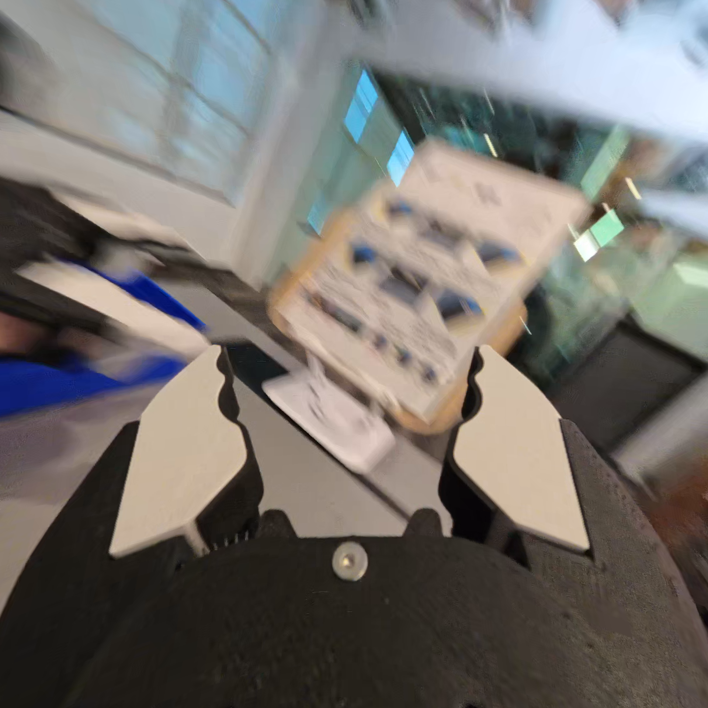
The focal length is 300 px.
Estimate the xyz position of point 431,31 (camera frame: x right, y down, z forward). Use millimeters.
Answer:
(632, -2610, 2407)

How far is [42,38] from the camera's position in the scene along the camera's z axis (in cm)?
173.3

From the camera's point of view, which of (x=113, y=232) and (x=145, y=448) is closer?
(x=145, y=448)

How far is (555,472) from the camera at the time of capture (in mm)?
69

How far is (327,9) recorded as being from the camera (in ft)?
8.77

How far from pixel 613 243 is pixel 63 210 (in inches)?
191.32

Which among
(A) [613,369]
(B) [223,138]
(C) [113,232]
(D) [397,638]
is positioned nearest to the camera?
(D) [397,638]

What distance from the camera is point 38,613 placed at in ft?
0.16

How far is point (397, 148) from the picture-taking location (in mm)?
4844

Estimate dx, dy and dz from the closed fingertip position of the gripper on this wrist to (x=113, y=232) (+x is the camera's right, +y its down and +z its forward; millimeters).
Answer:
(-167, -78, 62)

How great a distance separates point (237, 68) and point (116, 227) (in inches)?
136.09

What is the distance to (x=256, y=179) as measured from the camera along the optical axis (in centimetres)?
318.1

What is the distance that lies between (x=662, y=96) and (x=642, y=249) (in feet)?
7.22

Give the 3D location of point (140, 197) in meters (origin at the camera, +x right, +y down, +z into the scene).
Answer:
(-1.770, -1.297, 2.460)

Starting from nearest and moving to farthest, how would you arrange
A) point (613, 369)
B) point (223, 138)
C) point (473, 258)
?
1. point (473, 258)
2. point (613, 369)
3. point (223, 138)

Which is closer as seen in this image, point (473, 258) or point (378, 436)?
point (473, 258)

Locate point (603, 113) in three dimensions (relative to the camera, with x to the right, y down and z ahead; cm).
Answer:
(165.3, -158.9, 196.5)

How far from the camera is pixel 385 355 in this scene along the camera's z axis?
0.42m

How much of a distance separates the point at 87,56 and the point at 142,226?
9.539 feet

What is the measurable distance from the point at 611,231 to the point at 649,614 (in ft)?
15.25

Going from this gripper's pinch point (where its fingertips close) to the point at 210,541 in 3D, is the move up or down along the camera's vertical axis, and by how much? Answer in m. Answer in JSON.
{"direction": "down", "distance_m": 0.047}

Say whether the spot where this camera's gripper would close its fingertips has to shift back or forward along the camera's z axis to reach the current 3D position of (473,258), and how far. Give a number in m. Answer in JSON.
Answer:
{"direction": "forward", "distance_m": 0.273}

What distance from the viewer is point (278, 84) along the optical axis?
2834 millimetres

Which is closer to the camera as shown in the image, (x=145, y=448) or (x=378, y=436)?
(x=145, y=448)

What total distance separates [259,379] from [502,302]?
422 millimetres

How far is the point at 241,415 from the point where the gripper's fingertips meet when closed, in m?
0.37

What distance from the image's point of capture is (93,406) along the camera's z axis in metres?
0.36
